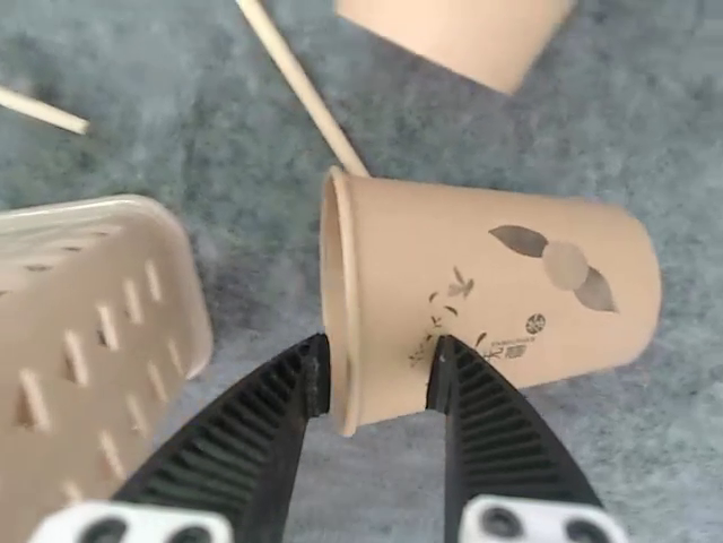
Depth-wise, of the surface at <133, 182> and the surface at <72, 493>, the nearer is the surface at <72, 493>.
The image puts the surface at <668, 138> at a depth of 17.4 cm.
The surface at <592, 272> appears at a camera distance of 15.7 cm.
